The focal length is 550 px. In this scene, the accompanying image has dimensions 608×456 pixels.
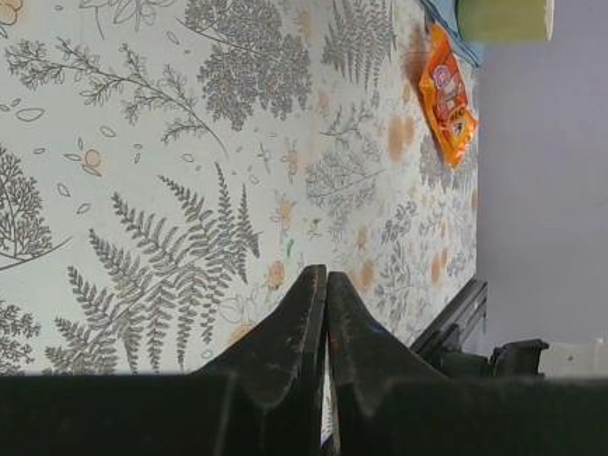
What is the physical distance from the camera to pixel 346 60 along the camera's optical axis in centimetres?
43.5

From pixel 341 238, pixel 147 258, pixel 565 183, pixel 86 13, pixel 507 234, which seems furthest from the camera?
pixel 507 234

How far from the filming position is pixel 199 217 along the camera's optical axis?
0.297 metres

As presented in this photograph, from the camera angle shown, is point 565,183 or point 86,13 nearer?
point 86,13

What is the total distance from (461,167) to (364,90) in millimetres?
350

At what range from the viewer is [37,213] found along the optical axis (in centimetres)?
21.4

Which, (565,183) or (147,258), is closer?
(147,258)

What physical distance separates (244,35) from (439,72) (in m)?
0.327

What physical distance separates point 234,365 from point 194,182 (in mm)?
217

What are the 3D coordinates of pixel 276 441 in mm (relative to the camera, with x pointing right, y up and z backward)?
(-2, -19, -49)

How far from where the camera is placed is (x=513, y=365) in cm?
64.7

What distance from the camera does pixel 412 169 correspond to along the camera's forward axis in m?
0.592

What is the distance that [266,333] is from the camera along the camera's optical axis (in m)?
0.097

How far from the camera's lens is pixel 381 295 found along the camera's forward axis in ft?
1.753

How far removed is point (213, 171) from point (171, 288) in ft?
0.222

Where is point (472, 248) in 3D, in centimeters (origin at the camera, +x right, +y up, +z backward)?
(27.0, -3.2, -86.7)

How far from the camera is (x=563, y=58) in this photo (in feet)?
2.653

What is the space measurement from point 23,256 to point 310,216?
0.721ft

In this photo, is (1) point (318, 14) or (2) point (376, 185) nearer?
(1) point (318, 14)

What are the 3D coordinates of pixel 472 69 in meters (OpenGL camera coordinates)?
(0.250, 0.235, -0.795)

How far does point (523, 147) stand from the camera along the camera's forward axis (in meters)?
0.861

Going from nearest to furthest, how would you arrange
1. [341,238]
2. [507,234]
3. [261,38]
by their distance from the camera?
[261,38], [341,238], [507,234]
